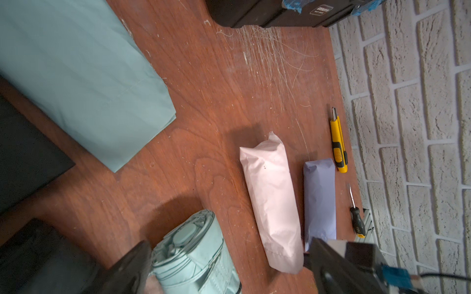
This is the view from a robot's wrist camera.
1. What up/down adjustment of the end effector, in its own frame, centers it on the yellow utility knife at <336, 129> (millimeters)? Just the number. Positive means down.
+46
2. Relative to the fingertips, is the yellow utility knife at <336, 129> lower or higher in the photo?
higher
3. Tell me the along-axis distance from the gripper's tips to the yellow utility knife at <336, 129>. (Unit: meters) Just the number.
0.31
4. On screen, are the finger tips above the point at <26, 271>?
yes
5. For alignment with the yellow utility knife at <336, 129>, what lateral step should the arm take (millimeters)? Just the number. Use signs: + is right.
+250
